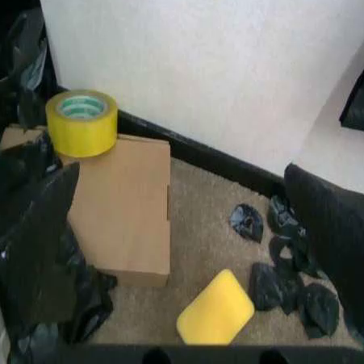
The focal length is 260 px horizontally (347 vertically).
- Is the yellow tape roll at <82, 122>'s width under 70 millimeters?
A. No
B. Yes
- A
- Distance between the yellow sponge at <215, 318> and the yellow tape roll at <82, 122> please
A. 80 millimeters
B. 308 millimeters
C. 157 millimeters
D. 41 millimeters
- B
